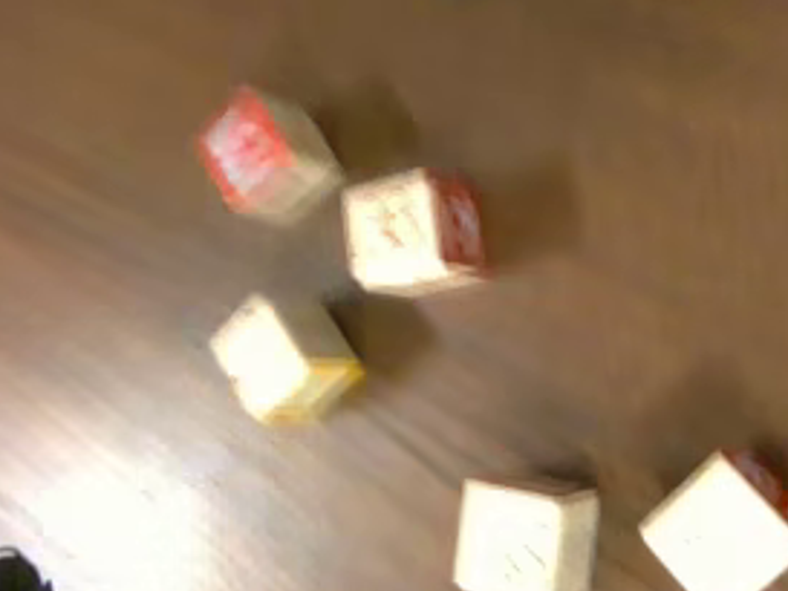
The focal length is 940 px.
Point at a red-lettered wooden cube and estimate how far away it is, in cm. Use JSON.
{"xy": [264, 151], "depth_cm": 31.3}
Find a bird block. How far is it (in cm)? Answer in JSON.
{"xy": [731, 529], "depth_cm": 23.1}
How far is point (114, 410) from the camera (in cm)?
37.5
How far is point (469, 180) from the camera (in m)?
0.312
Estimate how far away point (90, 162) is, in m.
0.397
